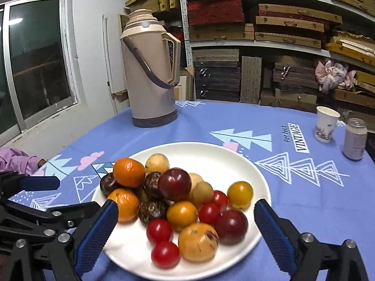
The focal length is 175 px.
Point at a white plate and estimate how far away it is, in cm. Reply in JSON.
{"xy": [211, 151], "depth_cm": 32.3}
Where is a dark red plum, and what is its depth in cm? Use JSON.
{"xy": [174, 184], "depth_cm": 19.7}
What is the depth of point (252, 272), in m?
0.15
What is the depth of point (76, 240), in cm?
6.4
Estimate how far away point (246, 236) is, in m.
0.18
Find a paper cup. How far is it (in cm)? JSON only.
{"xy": [327, 124], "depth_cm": 33.5}
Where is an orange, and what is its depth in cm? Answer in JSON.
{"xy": [128, 172], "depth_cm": 22.0}
